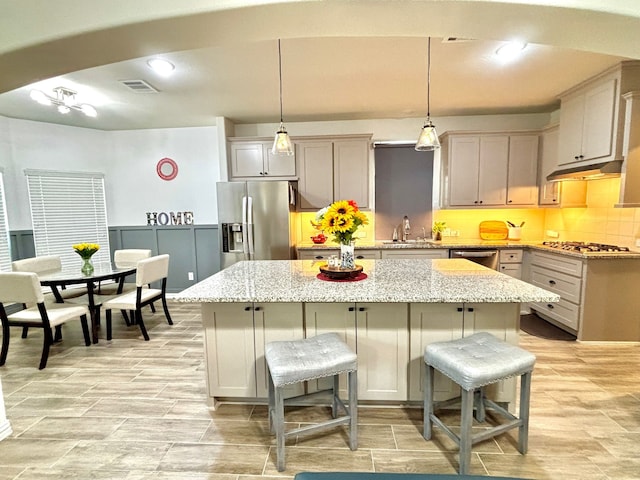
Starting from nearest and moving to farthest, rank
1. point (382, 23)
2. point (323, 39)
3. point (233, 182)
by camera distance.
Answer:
point (382, 23), point (323, 39), point (233, 182)

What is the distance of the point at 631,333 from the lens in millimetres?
3119

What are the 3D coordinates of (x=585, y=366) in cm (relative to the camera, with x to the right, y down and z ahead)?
(228, 109, 269)

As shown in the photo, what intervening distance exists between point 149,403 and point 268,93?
3099 mm

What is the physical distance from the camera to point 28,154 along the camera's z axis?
14.0 feet

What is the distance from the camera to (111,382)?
2555 mm

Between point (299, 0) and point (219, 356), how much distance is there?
6.68 ft

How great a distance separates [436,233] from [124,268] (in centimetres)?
401

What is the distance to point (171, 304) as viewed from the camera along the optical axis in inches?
186

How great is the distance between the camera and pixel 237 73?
2.94 m

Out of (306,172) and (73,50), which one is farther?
(306,172)

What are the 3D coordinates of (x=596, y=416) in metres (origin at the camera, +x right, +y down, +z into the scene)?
(1.81, 1.15, 2.05)

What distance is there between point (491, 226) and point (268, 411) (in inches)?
150

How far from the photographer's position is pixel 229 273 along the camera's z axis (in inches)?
98.2

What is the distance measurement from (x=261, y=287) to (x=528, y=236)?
13.6 ft

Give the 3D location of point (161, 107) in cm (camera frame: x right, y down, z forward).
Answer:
(-195, -163, 386)

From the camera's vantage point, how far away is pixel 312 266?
2.78m

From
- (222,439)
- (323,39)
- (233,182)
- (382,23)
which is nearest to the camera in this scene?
(382,23)

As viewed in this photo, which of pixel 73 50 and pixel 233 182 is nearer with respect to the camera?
pixel 73 50

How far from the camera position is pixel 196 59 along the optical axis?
262 cm

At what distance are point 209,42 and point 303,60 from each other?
1.36 meters

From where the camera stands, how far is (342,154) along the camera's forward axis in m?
4.29
